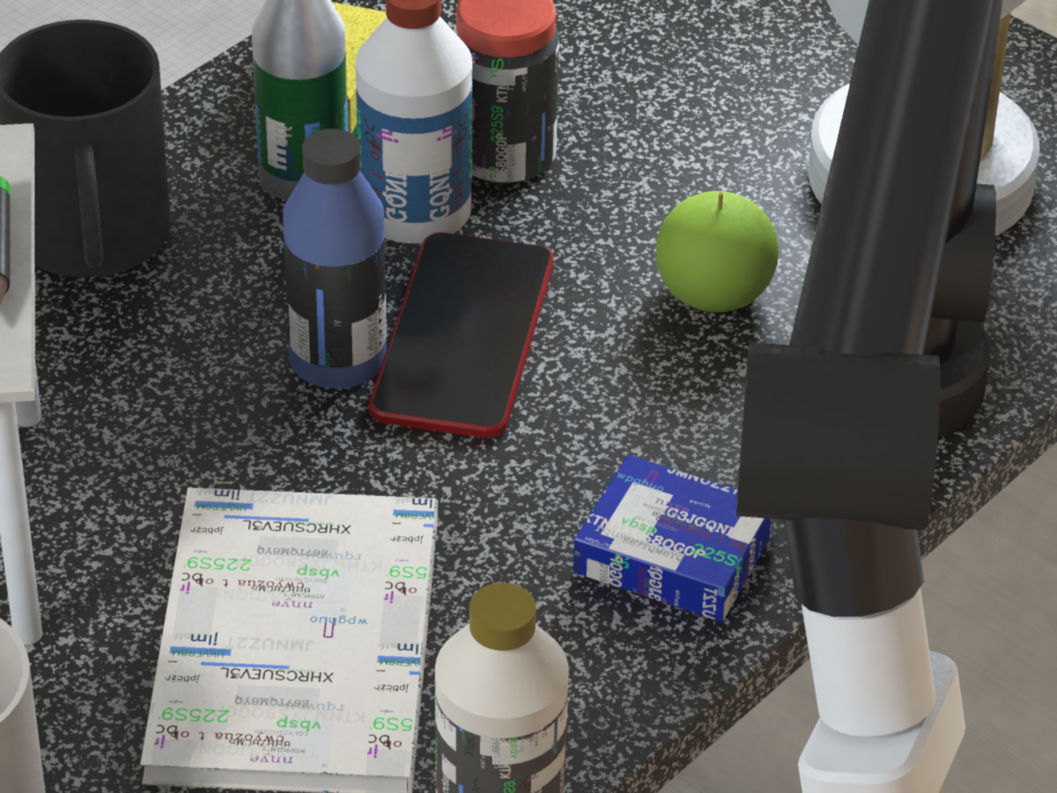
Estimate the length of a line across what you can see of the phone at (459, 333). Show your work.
Actual span ≈ 7.7 cm
Edge pixels: (398, 316), (528, 353)
Span in the image = √((528 − 398)² + (353 − 316)²) = 135 px
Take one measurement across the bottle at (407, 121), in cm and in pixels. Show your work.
Actual span ≈ 6.4 cm
Edge pixels: (357, 121), (471, 121)
Span in the image = 471 − 357 = 114 px
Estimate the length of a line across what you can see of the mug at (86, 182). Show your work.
Actual span ≈ 14.3 cm
Edge pixels: (74, 19), (93, 276)
Span in the image = √((93 − 74)² + (276 − 19)²) = 258 px
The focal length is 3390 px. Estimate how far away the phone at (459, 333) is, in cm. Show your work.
Depth = focal length × actual span ÷ span in the image = 3390 × 7.7 ÷ 135 = 193.4 cm
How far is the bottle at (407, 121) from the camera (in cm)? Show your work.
Depth = focal length × actual span ÷ span in the image = 3390 × 6.4 ÷ 114 = 190.3 cm
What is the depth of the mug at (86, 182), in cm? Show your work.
Depth = focal length × actual span ÷ span in the image = 3390 × 14.3 ÷ 258 = 187.9 cm
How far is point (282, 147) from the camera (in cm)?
192.3
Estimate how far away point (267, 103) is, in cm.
190.8
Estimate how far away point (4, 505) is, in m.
1.625
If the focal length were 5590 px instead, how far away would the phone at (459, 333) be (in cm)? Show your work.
Depth = focal length × actual span ÷ span in the image = 5590 × 7.7 ÷ 135 = 318.8 cm
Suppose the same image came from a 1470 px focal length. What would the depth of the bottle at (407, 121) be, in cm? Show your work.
Depth = focal length × actual span ÷ span in the image = 1470 × 6.4 ÷ 114 = 82.5 cm
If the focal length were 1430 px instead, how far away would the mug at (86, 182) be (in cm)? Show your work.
Depth = focal length × actual span ÷ span in the image = 1430 × 14.3 ÷ 258 = 79.3 cm
